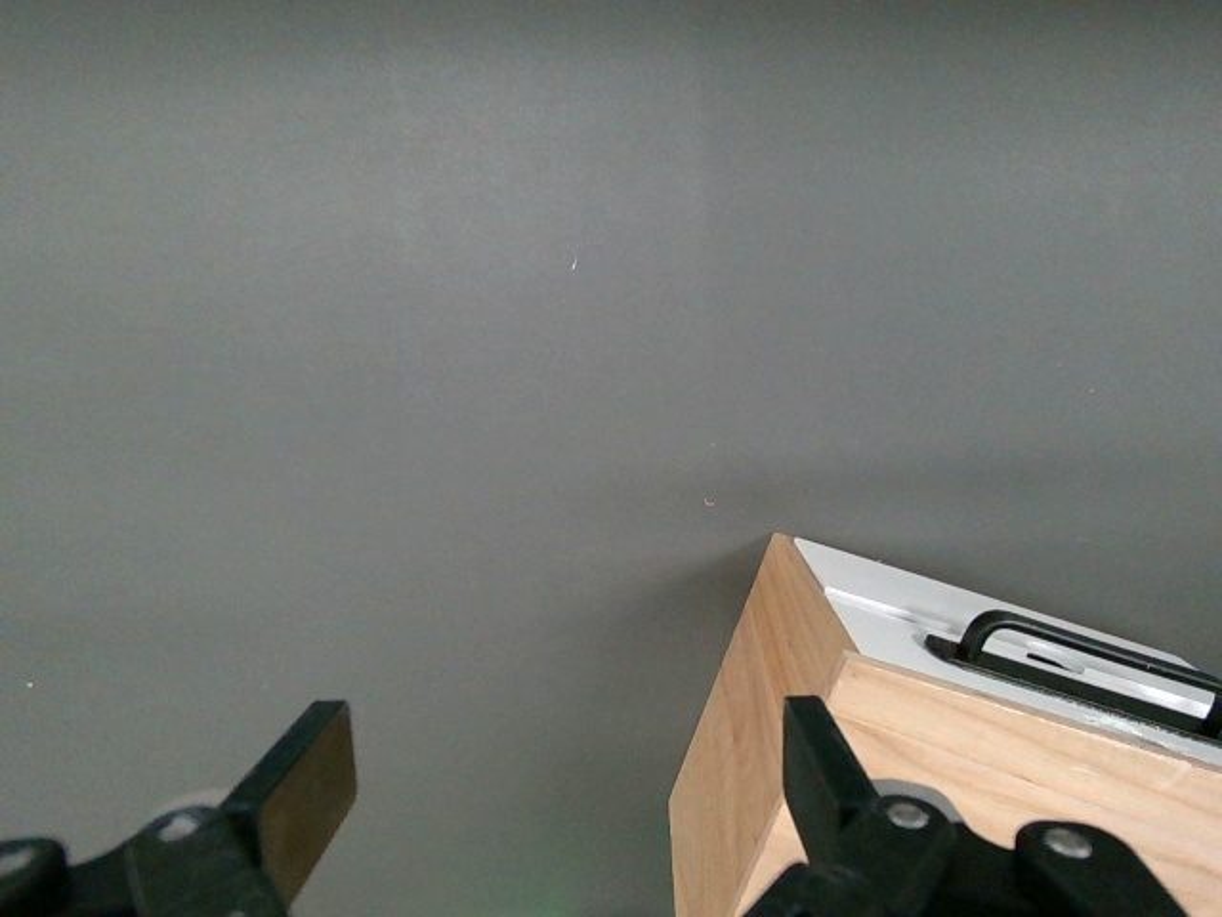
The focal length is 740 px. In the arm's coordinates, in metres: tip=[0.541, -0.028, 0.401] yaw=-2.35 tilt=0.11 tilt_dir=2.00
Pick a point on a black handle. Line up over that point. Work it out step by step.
Black handle: at (969, 654)
Going straight down, the gripper lands at: (624, 444)
Error right in the picture ≈ 0.200 m
Error up in the picture ≈ -0.097 m
Picture right, in the arm's axes = (cos(yaw), sin(yaw)) = (cos(-2.35), sin(-2.35)) = (-0.703, -0.711)
Picture up, in the arm's axes = (-sin(yaw), cos(yaw)) = (0.711, -0.703)
Move = error right × picture right + error up × picture up = 0.200 × (-0.703, -0.711) + (-0.097) × (0.711, -0.703) = (-0.210, -0.074) m
New position = tip + move = (0.541, -0.028) + (-0.210, -0.074) = (0.331, -0.102) m
Distance to move = √((-0.210)² + (-0.074)²) = 0.223 m
Lined up before moving (within 0.02 m)? 0.223 ≥ 0.02, so no
